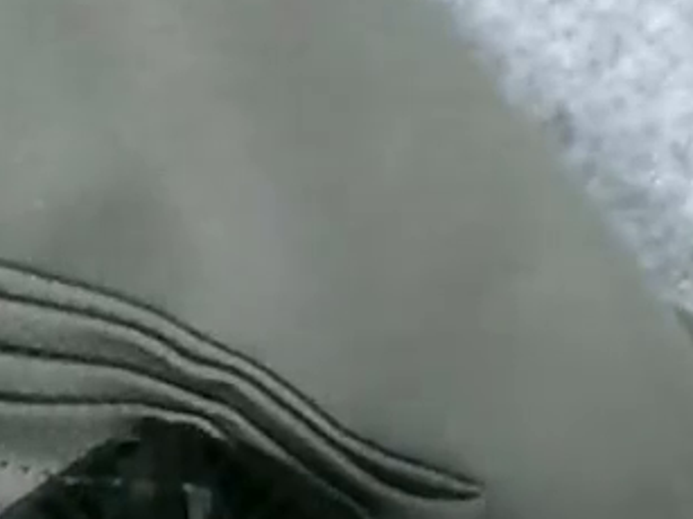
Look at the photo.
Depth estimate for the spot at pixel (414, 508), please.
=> 11.9 centimetres.
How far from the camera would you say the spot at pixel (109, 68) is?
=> It's about 9.9 centimetres away.
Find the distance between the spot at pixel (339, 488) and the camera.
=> The depth is 11.8 centimetres.
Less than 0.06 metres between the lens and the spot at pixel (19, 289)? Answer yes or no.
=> No.
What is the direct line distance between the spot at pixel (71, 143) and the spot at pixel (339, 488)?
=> Estimated: 5.0 centimetres.
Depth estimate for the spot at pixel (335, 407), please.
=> Maybe 11.4 centimetres.
